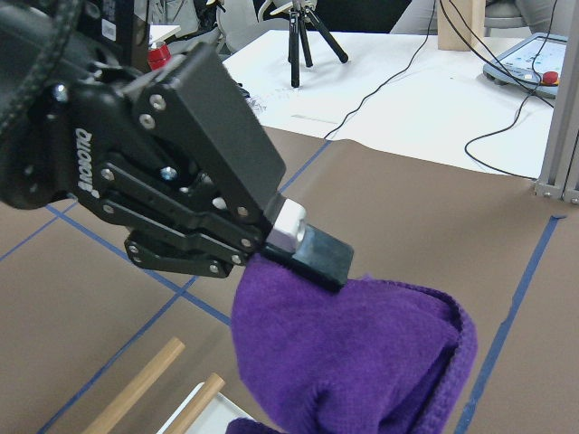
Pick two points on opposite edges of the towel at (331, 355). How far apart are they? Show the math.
Physical span: about 9.0 cm
Edges: (233, 336), (466, 381)
Span in the image = sqrt((466 - 233)^2 + (381 - 336)^2) = 237 px
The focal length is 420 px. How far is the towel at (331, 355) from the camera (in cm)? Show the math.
Distance from the camera = focal length * physical span / span in the image = 420 * 9.0 / 237 = 15.9 cm
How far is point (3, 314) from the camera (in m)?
0.68
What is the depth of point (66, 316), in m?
0.64
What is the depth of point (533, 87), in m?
0.92
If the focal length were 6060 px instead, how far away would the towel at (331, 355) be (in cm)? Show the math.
Distance from the camera = focal length * physical span / span in the image = 6060 * 9.0 / 237 = 230.1 cm
